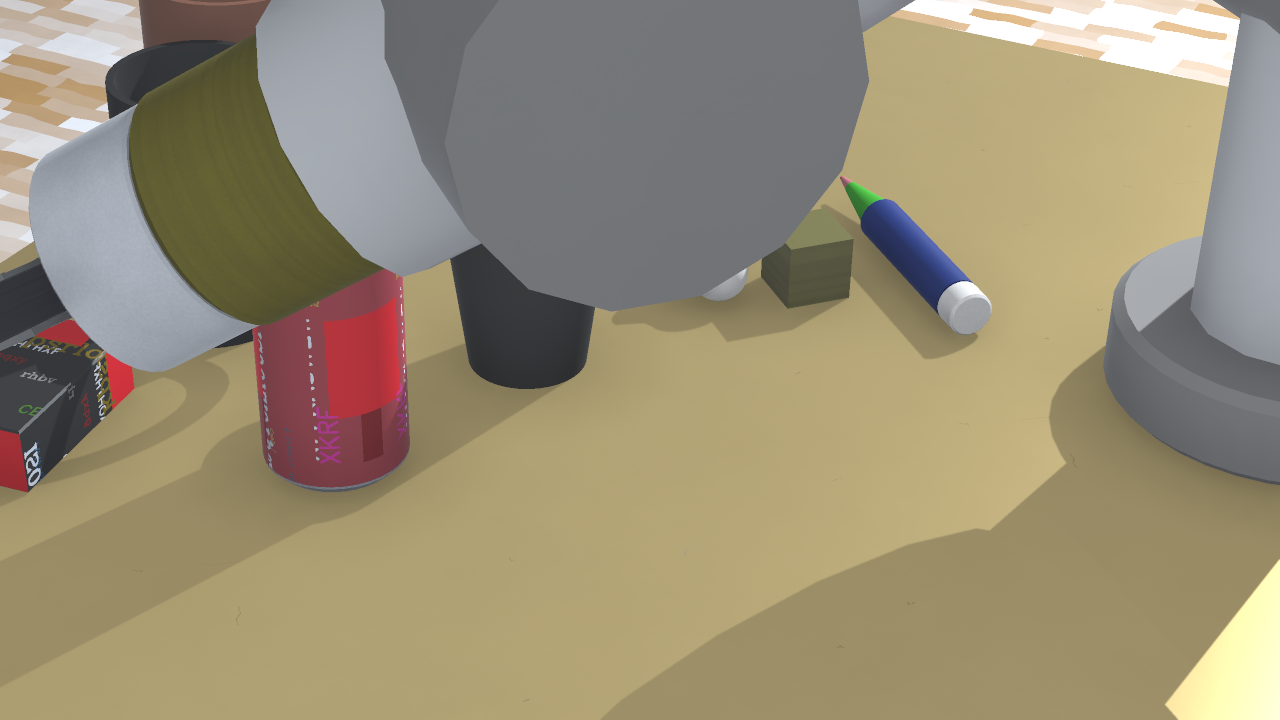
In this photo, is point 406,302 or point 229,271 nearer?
point 229,271

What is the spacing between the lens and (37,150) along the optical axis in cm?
241.8

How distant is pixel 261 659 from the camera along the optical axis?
2.375 feet

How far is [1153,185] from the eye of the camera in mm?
1014

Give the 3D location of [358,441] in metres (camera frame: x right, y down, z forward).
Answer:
(-0.099, 0.029, 0.789)

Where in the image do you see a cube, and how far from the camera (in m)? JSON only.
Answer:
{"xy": [811, 262], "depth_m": 0.909}

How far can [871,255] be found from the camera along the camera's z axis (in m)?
0.955

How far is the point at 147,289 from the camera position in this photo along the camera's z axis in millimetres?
581

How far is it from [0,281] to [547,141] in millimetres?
154

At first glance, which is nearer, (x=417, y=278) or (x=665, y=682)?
(x=665, y=682)

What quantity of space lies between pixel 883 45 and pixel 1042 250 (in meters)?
0.215

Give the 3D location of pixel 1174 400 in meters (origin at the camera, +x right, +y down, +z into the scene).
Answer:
(0.195, 0.015, 0.821)

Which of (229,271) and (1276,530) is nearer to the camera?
(229,271)

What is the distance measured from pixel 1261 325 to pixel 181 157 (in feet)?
1.391

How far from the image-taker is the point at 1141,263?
88.2cm

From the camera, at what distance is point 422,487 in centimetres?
80.6

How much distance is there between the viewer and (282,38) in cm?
55.6

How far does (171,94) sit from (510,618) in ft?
0.781
